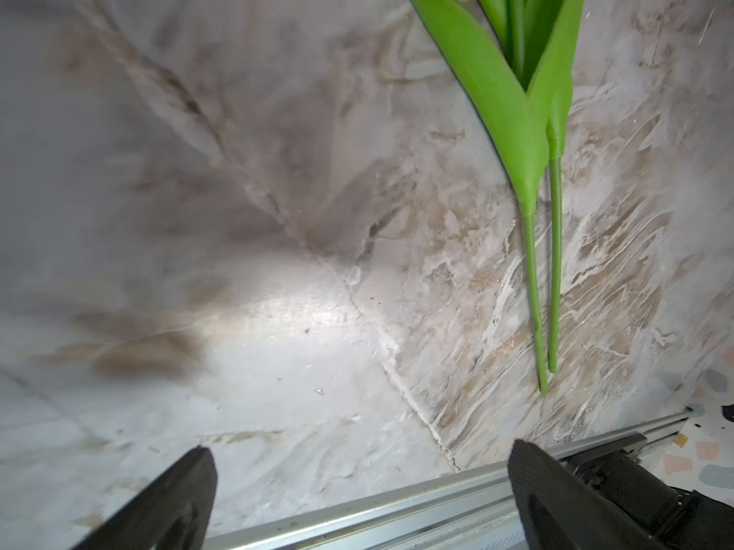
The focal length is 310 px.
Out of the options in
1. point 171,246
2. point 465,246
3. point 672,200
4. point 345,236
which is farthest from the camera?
point 672,200

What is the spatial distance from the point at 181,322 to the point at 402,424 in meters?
0.134

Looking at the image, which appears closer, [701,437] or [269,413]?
[269,413]

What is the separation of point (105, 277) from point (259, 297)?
4.5 cm

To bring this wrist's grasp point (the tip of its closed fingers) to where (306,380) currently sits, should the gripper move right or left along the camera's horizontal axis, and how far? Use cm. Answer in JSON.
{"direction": "left", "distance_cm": 2.6}

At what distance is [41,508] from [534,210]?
0.241 metres

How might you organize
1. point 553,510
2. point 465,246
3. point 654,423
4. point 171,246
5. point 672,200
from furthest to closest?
1. point 654,423
2. point 672,200
3. point 465,246
4. point 171,246
5. point 553,510

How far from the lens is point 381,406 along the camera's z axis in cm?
16.9

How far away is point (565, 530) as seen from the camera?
69 mm

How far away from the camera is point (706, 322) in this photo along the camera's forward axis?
416 mm

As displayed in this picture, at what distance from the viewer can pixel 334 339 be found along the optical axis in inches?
5.46

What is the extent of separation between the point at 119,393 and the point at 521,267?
19.9 centimetres

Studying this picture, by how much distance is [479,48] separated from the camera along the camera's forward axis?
0.114m

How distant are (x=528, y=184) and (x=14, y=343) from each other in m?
0.199

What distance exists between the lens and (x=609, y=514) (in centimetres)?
6.3

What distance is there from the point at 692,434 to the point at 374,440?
704 mm

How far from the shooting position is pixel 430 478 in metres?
0.221

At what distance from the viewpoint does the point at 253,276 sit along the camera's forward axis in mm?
112

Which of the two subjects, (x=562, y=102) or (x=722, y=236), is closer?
(x=562, y=102)

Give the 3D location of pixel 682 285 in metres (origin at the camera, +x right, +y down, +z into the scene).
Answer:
(0.323, 0.010, 0.321)

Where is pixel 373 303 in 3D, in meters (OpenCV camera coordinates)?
(0.003, 0.013, 0.142)

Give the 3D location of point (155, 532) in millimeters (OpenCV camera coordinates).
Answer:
(-48, 55, 67)

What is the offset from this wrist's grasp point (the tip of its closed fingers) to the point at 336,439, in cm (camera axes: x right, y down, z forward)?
(-1.5, 2.9, 6.8)

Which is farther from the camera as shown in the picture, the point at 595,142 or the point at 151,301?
the point at 595,142

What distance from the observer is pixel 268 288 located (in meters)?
0.116

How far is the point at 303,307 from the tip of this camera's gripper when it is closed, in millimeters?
58

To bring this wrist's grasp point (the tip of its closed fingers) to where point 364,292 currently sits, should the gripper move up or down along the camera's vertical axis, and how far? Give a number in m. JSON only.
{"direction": "up", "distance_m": 0.046}
